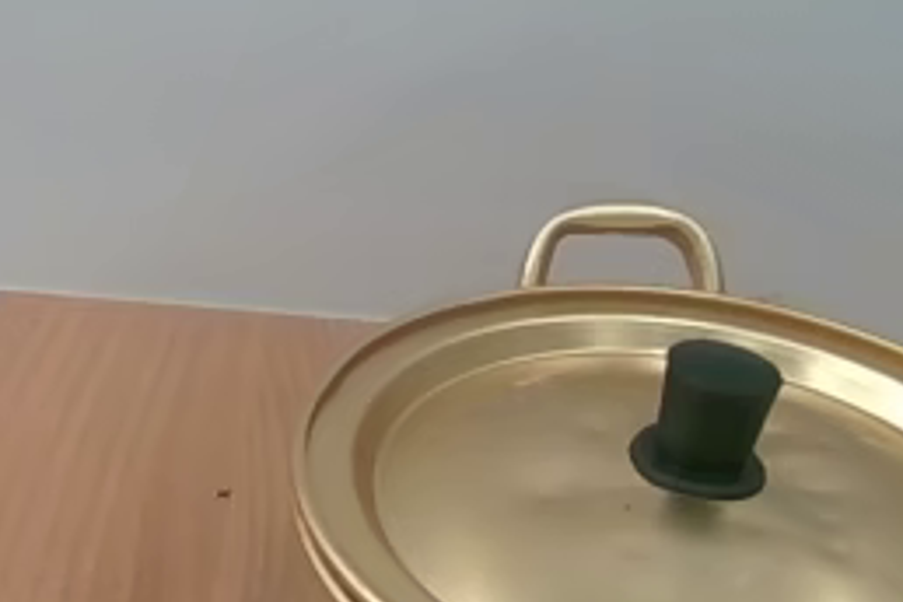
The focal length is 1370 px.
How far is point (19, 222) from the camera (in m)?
0.49
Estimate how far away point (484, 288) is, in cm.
48.6
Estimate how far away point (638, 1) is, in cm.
42.9
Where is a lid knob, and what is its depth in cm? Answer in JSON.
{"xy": [698, 453], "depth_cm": 26.8}
